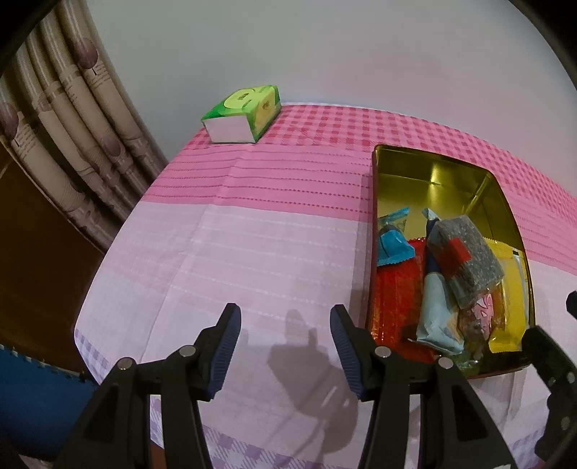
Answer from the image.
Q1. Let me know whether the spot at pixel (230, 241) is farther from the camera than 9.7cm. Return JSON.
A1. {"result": true}

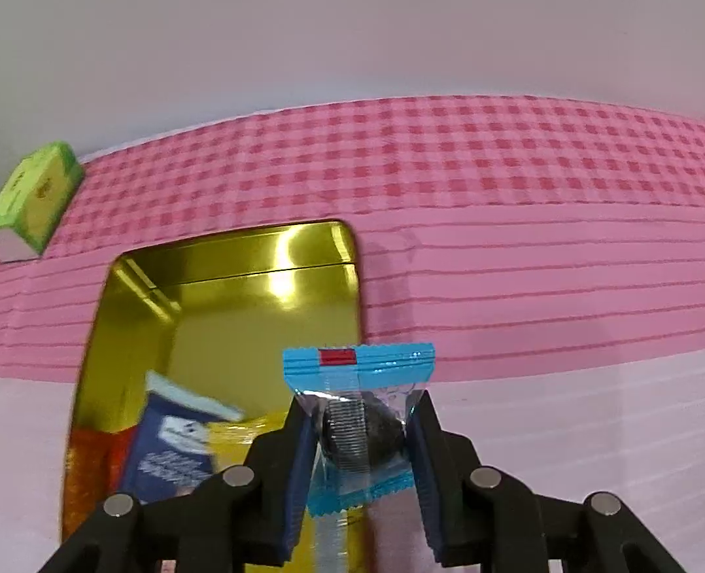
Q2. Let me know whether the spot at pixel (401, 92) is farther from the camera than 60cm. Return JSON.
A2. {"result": false}

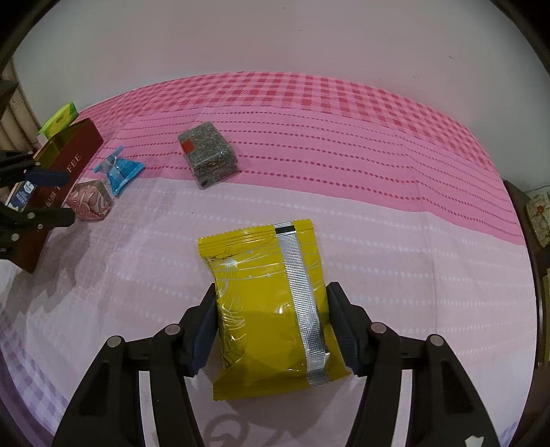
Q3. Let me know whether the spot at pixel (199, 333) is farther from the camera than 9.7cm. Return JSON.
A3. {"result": false}

